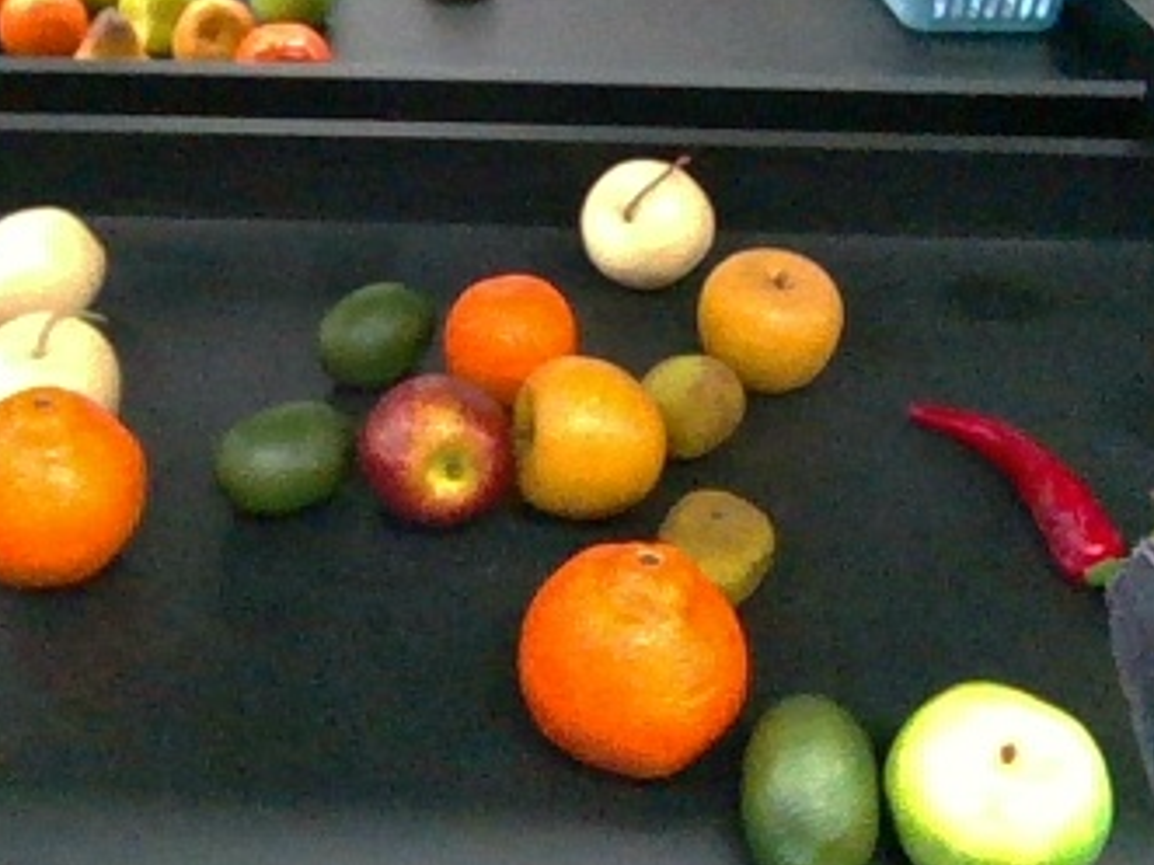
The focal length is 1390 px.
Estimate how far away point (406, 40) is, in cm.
126.9
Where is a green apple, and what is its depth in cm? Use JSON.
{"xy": [998, 783], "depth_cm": 52.3}
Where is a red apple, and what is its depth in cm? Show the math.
Location: (434, 437)
Opposite edges: (357, 449), (510, 449)
Size in pixels = 510 − 357 = 153 px
Actual size ≈ 7.8 cm
Distance = focal length × actual size / size in pixels = 1390 × 7.8 / 153 = 70.9 cm
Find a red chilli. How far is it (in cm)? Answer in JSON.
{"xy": [1086, 542], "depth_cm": 68.7}
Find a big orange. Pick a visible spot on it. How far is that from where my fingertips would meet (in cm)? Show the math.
Where the fingertips would meet: at (531, 591), depth ≈ 10.0 cm
Big orange: at (636, 643), depth ≈ 56.3 cm
Ahead = object depth − fingertip depth = 56.3 − 10.0 = 46.3 cm
Right of the fingertips ≈ 7.9 cm
Down from the fingertips ≈ 12.5 cm
Total distance = √(ahead² + right² + down²) = √(46.3² + 7.9² + 12.5²) = 48.6 cm
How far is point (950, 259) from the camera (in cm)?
95.8
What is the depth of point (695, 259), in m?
0.916
